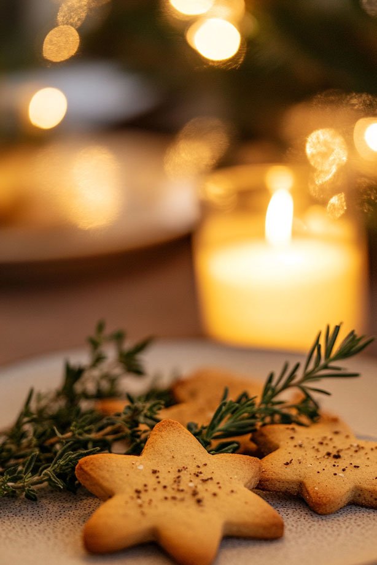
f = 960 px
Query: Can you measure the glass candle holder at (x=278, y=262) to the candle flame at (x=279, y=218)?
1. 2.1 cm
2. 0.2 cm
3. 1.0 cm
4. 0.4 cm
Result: 1.
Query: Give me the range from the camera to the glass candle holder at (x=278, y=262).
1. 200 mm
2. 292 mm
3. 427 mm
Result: 3.
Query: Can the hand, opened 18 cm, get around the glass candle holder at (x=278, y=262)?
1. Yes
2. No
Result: 1.
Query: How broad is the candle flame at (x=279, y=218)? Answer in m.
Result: 0.011 m.
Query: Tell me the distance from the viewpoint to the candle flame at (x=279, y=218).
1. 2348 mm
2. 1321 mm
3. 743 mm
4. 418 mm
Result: 4.
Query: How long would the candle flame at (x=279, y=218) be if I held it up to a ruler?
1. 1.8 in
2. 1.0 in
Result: 2.
